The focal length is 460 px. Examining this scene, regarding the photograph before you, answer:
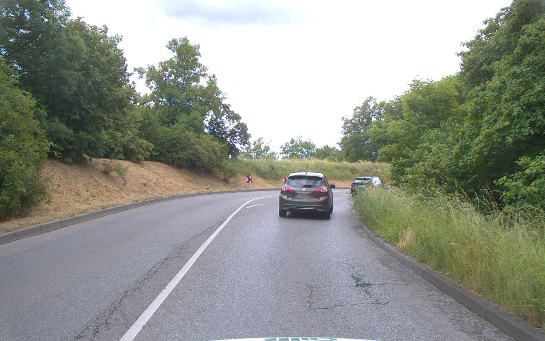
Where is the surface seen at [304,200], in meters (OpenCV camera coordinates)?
(0.88, 1.02, 14.83)

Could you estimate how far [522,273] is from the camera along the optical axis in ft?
14.9

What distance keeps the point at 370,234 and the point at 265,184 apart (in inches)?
1230

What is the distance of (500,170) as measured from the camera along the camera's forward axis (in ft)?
36.6

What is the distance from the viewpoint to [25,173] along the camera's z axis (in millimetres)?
11161

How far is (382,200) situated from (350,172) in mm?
45934

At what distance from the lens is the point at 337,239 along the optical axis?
10625 mm

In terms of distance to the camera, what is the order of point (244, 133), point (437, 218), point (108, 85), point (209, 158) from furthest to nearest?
point (244, 133), point (209, 158), point (108, 85), point (437, 218)

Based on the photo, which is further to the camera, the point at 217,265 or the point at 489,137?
the point at 489,137

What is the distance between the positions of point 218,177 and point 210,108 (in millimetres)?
7130

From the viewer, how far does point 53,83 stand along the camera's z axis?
18.9m

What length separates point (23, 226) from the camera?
9859mm

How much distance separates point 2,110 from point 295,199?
8652mm

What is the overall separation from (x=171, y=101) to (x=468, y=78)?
30155 millimetres

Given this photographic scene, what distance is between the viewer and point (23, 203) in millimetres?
11879

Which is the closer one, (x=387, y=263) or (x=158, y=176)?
(x=387, y=263)

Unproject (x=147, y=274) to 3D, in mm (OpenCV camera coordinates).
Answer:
(-1869, 1460, 6610)

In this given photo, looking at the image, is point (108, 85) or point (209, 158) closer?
point (108, 85)

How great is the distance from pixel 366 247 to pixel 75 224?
24.3 ft

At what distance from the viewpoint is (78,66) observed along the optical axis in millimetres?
18073

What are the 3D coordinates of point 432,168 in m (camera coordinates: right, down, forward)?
(4.14, 0.02, 12.23)

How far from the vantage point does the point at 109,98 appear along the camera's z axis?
20992mm

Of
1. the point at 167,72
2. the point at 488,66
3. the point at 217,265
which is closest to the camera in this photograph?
the point at 217,265
